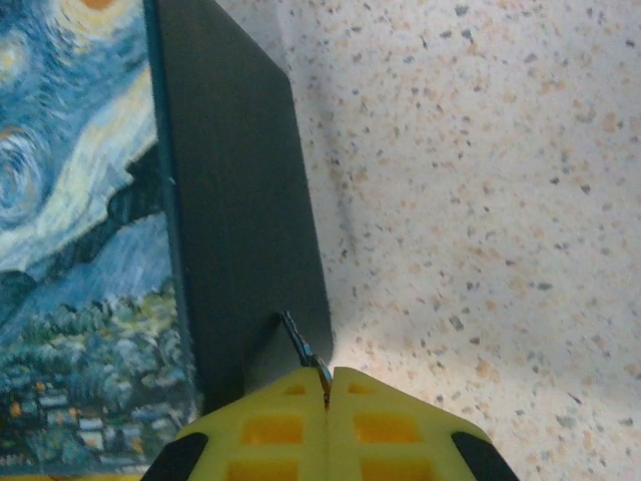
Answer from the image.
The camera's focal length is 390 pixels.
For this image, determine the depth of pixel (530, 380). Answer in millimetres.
The camera is 117 millimetres from pixel (530, 380).

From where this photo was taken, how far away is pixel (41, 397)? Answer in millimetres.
Around 84 millimetres.

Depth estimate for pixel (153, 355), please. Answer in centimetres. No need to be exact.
Close to 7 centimetres.

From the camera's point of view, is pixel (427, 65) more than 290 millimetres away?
Nope

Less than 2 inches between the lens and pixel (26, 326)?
Nope

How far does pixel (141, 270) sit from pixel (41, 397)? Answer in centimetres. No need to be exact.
Best guess: 4 centimetres.

